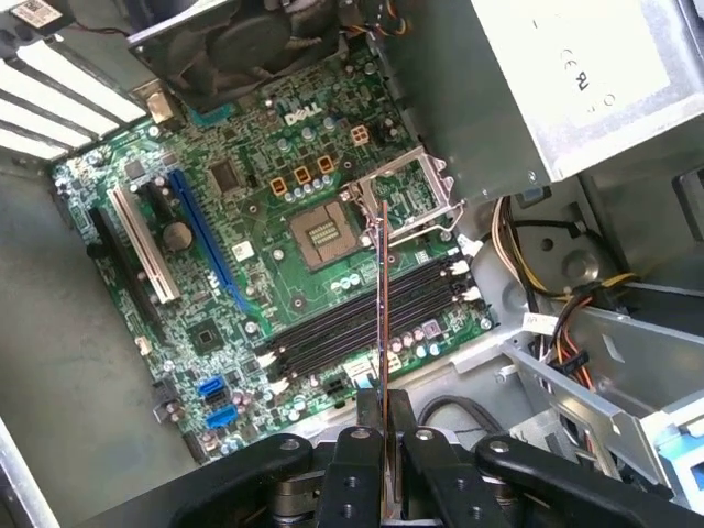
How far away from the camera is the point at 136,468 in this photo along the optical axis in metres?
0.261

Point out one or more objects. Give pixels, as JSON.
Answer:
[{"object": "ram", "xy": [382, 307]}]

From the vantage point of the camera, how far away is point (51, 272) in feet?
0.881

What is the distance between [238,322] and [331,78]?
188mm

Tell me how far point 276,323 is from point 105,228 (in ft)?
0.447

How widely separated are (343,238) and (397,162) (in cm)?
6.5

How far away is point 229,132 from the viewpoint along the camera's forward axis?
30.7 centimetres

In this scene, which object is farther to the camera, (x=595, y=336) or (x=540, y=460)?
(x=595, y=336)

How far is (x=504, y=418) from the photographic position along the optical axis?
341mm

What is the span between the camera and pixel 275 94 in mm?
307

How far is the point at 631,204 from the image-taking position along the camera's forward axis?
285mm

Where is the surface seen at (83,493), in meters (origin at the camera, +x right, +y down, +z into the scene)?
(-0.136, 0.113, 0.216)

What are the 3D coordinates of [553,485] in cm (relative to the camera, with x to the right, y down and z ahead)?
(4.3, 4.6, 9.2)

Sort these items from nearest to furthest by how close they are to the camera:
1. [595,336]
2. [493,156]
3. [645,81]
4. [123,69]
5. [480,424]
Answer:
[645,81], [493,156], [123,69], [595,336], [480,424]

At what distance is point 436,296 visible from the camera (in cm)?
31.4

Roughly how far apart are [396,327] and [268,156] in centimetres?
15.3

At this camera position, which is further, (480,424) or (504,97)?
(480,424)

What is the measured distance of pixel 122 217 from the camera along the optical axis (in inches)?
11.63
